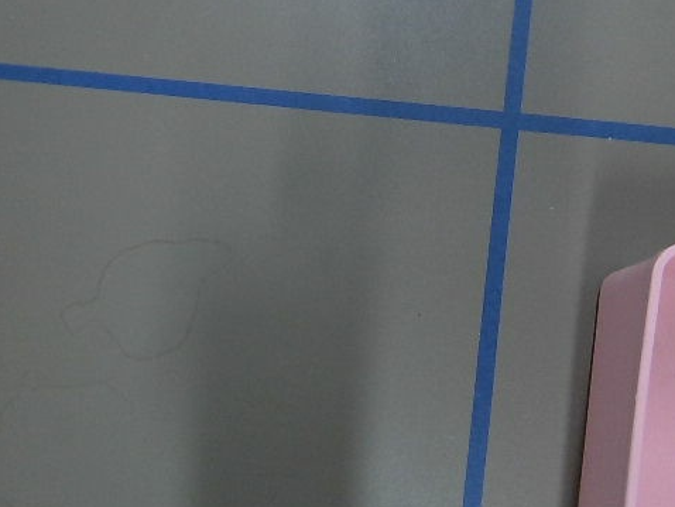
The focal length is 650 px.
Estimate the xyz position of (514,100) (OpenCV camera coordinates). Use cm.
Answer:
(10.4, -9.0, 37.7)

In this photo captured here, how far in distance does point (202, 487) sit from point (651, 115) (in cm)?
33.6

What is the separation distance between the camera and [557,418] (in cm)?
36.6

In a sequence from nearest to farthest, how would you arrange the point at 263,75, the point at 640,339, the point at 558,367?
the point at 640,339 → the point at 558,367 → the point at 263,75

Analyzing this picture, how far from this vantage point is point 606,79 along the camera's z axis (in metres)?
0.372

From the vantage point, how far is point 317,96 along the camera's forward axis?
0.388m

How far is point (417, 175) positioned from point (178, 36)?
17.0 cm

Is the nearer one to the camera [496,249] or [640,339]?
[640,339]

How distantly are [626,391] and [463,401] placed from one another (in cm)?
10.6

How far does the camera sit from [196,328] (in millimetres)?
389

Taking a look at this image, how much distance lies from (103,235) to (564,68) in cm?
29.1

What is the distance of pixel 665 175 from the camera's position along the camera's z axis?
1.203 feet

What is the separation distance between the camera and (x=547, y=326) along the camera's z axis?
369mm

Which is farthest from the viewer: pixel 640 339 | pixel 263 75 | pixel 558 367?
pixel 263 75

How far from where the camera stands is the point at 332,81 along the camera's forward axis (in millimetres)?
388

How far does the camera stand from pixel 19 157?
0.404 m

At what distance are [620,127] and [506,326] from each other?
0.437 feet

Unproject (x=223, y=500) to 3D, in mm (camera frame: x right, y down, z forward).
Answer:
(-65, 140, 382)

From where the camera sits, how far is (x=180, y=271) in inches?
15.39

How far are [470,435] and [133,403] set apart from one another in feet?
0.641

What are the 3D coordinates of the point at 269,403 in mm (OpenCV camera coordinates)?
(-39, 86, 382)

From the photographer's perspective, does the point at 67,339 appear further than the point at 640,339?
Yes
